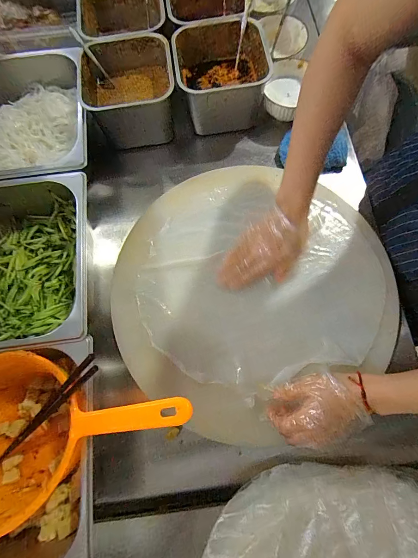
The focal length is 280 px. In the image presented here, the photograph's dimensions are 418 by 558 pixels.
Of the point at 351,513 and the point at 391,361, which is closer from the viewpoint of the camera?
the point at 351,513

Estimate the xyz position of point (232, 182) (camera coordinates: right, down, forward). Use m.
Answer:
(0.043, -0.179, 0.519)

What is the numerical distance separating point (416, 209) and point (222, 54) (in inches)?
17.75

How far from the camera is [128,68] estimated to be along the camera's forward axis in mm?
524

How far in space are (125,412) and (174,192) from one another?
1.216ft

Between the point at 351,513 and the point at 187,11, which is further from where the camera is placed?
the point at 187,11

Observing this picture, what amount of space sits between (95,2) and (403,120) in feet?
2.71

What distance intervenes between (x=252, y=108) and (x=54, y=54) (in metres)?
0.38

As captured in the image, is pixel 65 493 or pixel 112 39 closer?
pixel 65 493

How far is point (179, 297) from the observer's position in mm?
471

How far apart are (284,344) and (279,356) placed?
2.0cm

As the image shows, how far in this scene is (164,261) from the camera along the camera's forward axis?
48.5 cm

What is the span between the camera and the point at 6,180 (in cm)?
44.0

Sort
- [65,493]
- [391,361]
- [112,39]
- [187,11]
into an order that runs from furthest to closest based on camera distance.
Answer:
[187,11]
[112,39]
[391,361]
[65,493]

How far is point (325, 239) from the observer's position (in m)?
0.48

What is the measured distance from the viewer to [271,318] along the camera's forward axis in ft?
1.48

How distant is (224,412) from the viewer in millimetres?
415

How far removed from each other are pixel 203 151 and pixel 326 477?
0.58 meters

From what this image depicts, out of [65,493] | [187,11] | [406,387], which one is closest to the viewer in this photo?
[406,387]

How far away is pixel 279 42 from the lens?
0.57m

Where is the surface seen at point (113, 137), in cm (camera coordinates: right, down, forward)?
(-17.4, -26.0, 51.4)

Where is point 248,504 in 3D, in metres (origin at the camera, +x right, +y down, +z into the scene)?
(0.051, 0.288, 0.358)

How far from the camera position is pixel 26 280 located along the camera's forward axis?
1.460ft
